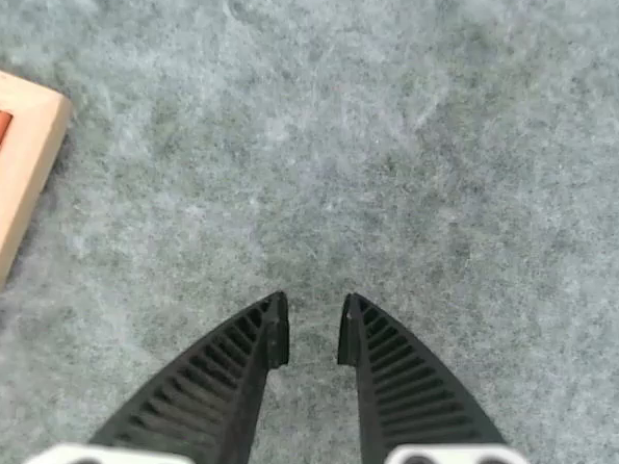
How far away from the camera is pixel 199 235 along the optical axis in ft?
0.448

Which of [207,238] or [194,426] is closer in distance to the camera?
[194,426]

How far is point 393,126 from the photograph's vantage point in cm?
14.5

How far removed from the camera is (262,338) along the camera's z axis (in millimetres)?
111

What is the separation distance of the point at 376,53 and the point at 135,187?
0.082 meters

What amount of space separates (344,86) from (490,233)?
0.212 feet

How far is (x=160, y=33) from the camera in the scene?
13.8 centimetres

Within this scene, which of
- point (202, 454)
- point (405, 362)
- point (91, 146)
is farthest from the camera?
point (91, 146)

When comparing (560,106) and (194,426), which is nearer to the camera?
(194,426)

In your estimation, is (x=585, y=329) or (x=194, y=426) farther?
(x=585, y=329)

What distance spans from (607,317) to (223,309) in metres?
0.122

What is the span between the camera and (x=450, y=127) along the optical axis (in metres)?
0.147

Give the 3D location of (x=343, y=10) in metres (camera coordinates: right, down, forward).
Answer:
(0.011, -0.068, 0.145)

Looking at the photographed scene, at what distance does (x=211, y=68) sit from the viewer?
13.9cm

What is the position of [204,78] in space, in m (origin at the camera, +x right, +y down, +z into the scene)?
(-0.031, -0.045, 0.139)

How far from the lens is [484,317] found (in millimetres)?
145

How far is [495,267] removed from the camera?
14.6 cm

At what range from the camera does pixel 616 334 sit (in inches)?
5.90

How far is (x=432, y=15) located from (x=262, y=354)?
0.378 feet

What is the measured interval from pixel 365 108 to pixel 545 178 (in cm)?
6.3

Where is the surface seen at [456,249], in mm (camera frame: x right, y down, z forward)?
(46, 5, 145)

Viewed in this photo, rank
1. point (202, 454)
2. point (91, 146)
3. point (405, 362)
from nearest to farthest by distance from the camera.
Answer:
point (202, 454) < point (405, 362) < point (91, 146)

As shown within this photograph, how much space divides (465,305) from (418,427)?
67 millimetres
